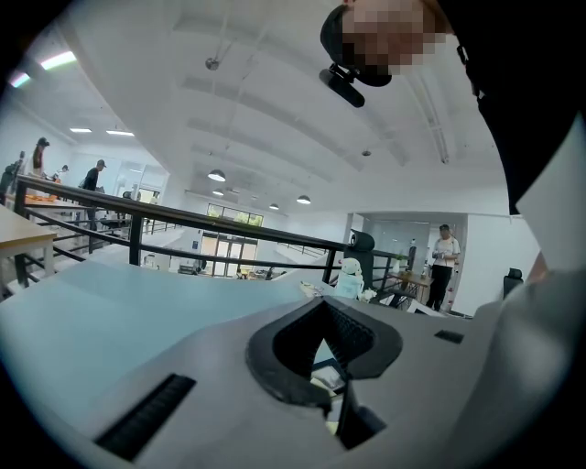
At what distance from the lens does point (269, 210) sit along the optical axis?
746.0cm

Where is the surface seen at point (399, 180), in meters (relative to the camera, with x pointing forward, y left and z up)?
(3.394, -3.307, 1.509)

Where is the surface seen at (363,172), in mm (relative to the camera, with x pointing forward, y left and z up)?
(4501, -2659, 2138)

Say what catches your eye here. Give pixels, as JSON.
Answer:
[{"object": "person", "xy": [446, 260]}]

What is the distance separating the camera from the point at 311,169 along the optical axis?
5.098 m

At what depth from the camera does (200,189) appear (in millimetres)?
6144

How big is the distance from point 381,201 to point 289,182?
4.080m

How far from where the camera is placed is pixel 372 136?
2.798 metres

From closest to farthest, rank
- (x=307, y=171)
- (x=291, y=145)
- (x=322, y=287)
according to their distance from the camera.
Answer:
(x=322, y=287), (x=291, y=145), (x=307, y=171)

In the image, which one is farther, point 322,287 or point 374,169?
point 374,169

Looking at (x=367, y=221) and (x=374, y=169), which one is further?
(x=367, y=221)

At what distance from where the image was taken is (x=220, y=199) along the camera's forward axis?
6.822 m

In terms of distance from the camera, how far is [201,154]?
458.4 cm

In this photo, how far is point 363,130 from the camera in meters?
2.719

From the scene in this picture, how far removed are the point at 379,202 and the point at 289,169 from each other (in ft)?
11.705

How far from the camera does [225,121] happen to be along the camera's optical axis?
3.092m

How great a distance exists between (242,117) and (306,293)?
4.332 metres

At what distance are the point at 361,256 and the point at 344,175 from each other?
485.6 cm
